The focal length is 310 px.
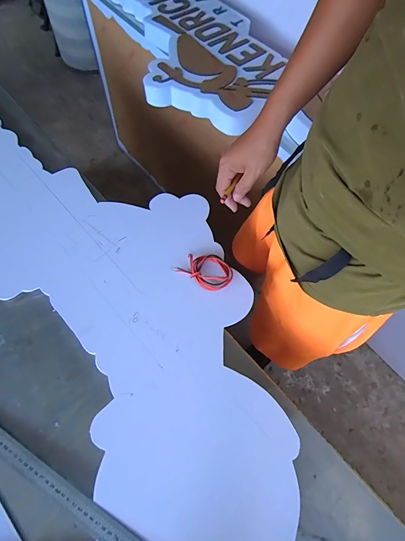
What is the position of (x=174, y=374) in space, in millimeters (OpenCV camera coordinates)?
(-45, 171, 518)

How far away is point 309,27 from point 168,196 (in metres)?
0.386

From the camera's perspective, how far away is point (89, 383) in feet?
1.664

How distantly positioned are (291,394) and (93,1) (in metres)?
1.667

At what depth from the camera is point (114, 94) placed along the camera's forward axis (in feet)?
4.770

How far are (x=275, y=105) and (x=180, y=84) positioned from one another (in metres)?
0.463

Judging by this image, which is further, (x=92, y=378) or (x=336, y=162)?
(x=92, y=378)

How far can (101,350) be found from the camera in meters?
0.527

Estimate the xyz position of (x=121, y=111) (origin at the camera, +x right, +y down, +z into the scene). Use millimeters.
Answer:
(-383, -749, 1479)

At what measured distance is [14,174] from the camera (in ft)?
2.251

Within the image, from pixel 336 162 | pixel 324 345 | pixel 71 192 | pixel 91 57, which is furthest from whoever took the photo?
pixel 91 57

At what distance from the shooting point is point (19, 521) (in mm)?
426

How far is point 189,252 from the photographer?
2.071ft

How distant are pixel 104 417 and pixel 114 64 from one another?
126.9cm

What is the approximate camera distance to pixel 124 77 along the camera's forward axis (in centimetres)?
119.0

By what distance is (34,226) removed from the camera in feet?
2.083

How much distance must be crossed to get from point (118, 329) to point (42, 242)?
0.238 meters

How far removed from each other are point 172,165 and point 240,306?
959 mm

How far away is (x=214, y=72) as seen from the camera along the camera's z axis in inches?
32.93

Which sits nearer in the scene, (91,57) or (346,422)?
(346,422)

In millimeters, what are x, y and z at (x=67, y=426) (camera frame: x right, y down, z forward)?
(-207, 240, 483)

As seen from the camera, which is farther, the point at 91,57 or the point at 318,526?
the point at 91,57

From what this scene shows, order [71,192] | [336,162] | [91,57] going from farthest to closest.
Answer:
[91,57], [71,192], [336,162]
